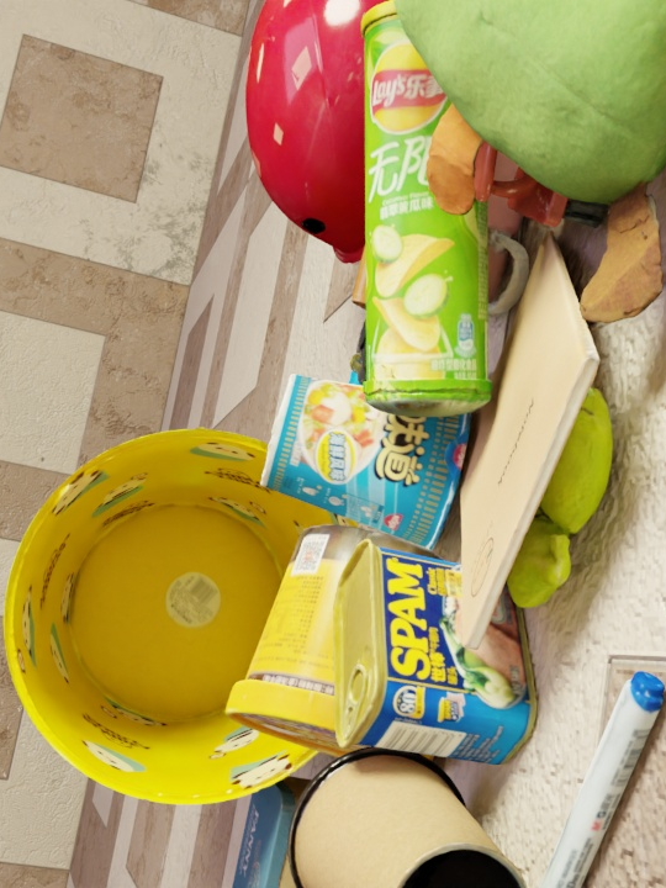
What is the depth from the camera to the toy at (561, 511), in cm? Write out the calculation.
Opposite edges: (606, 403), (519, 607)
Actual span across the line of sight ≈ 10.2 cm
Span in the image = sqrt((606 - 519)^2 + (607 - 403)^2) = 222 px
Focal length ≈ 1130 px
Depth = focal length * actual span / span in the image = 1130 * 10.2 / 222 = 51.9 cm
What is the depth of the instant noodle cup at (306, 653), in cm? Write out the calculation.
Opposite edges: (370, 528), (279, 736)
Actual span across the line of sight ≈ 13.0 cm
Span in the image = sqrt((370 - 279)^2 + (736 - 528)^2) = 227 px
Depth = focal length * actual span / span in the image = 1130 * 13.0 / 227 = 64.7 cm
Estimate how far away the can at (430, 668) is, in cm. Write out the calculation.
Opposite edges: (432, 557), (432, 757)
Actual span across the line of sight ≈ 9.9 cm
Span in the image = 757 - 557 = 200 px
Depth = focal length * actual span / span in the image = 1130 * 9.9 / 200 = 55.9 cm
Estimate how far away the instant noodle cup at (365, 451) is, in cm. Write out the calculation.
Opposite edges: (271, 431), (459, 485)
Actual span across the line of sight ≈ 11.8 cm
Span in the image = sqrt((459 - 271)^2 + (485 - 431)^2) = 196 px
Depth = focal length * actual span / span in the image = 1130 * 11.8 / 196 = 68.0 cm
